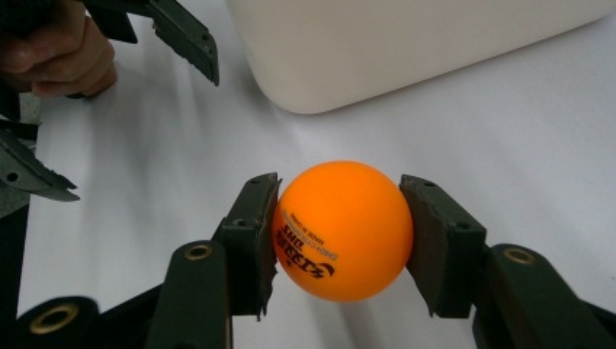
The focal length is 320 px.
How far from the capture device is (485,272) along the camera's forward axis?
6.3 centimetres

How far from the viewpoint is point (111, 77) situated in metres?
0.22

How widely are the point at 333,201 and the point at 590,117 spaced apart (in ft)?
0.63

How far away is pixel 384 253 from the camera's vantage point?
0.07 metres

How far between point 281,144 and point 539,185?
0.455ft

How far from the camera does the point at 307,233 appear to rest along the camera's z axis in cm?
6.7

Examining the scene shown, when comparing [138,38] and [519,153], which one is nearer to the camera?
[519,153]

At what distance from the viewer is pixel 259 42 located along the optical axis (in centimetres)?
14.5

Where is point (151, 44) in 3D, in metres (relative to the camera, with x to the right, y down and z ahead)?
(-0.121, -0.101, 0.244)

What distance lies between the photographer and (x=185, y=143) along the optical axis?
19.5cm

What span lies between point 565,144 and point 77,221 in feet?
0.89

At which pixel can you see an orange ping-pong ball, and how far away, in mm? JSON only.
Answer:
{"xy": [342, 231], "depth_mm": 66}

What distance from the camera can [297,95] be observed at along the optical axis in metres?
0.17

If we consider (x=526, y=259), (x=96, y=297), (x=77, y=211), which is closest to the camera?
(x=526, y=259)

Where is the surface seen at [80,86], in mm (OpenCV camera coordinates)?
(-143, -55, 197)

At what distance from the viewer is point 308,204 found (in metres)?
0.07

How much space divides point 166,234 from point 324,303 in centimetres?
9.0

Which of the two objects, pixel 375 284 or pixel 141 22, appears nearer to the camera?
pixel 375 284
